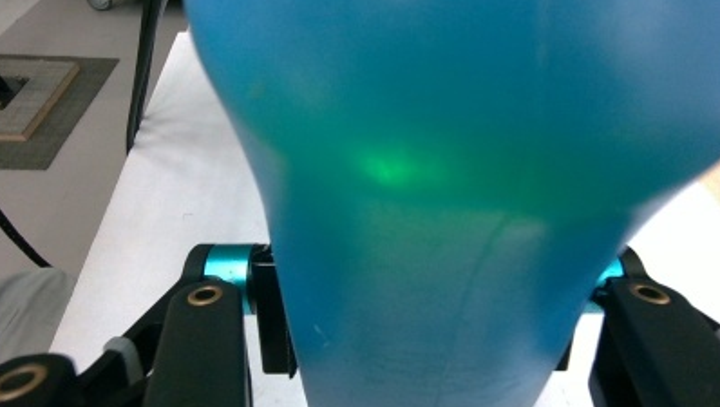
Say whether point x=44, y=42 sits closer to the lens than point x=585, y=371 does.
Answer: no
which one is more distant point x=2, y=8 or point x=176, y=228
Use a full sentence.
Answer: When point x=2, y=8 and point x=176, y=228 are compared by camera distance, the farther is point x=2, y=8.
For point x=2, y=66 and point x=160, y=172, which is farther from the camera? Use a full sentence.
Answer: Of point x=2, y=66 and point x=160, y=172, the more remote from the camera is point x=2, y=66.
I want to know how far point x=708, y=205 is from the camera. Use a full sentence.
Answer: Seen from the camera, point x=708, y=205 lies at a depth of 34.2 cm.
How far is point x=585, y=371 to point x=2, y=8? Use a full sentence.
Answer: The distance of point x=585, y=371 from point x=2, y=8 is about 260.4 cm.
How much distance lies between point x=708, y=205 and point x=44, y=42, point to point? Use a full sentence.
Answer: The direct distance between point x=708, y=205 and point x=44, y=42 works out to 223.7 cm.
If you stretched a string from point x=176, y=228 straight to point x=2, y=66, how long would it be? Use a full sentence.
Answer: Measured in 3D, the distance from point x=176, y=228 to point x=2, y=66 is 184.6 cm.
